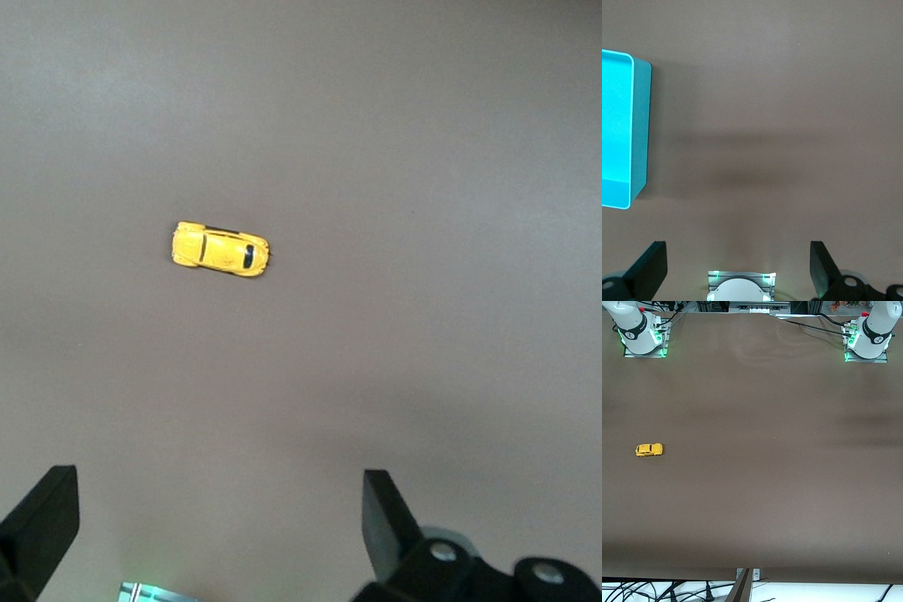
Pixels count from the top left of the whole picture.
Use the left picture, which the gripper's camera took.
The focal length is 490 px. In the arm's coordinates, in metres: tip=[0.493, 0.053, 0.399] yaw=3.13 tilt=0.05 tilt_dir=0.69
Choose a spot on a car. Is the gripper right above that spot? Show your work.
Car: at (220, 251)
Spot straight below the gripper: (257, 302)
Offset right in the image ≈ -0.038 m
Offset up in the image ≈ 0.061 m
Image right, in the arm's axes = (cos(yaw), sin(yaw)) = (cos(3.13), sin(3.13)) = (-1.000, 0.012)
Image up, in the arm's axes = (-sin(yaw), cos(yaw)) = (-0.012, -1.000)
Move = offset right × image right + offset up × image up = -0.038 × (-1.000, 0.012) + 0.061 × (-0.012, -1.000) = (0.037, -0.061) m
Target = tip + move = (0.493, 0.053) + (0.037, -0.061) = (0.530, -0.008) m
Length of the move = √(0.037² + (-0.061)²) = 0.071 m
Lined up (within 0.02 m)? 0.071 ≥ 0.02, so no
